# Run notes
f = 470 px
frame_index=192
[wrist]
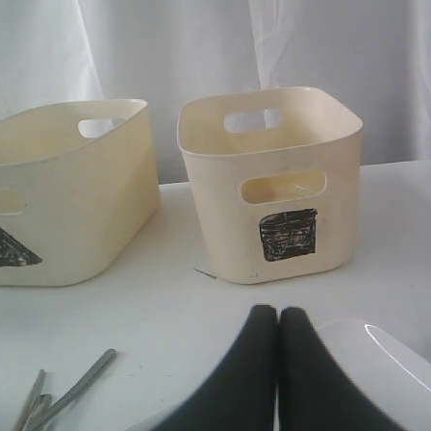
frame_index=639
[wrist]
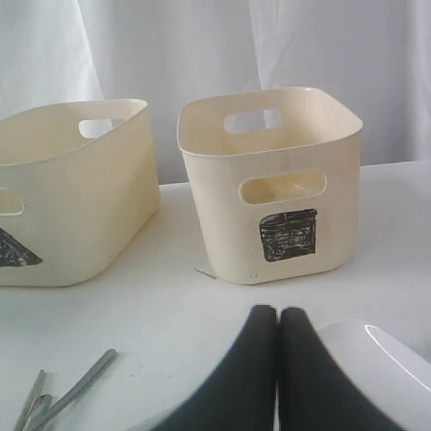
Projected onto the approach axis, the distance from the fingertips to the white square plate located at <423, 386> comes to seventeen centimetres.
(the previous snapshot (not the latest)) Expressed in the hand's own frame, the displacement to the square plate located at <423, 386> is eleven centimetres right, seventeen centimetres down and seventeen centimetres forward.
